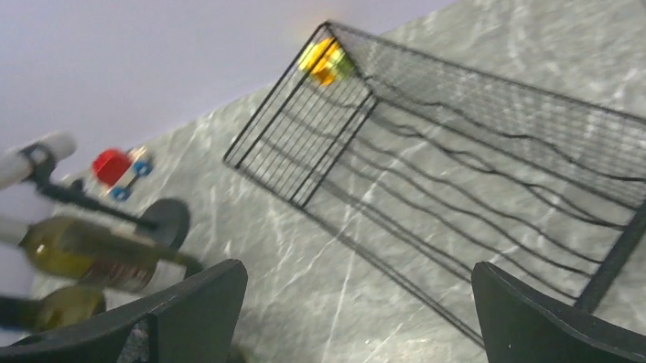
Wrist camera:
With respect to the gripper tips, the lateral displacement of the bottle at pixel column 77, row 250 is thirty-two centimetres to the left.
In the pointing direction, the distance still to close between the jaws and the bottle at pixel column 77, row 250 is seventeen centimetres.
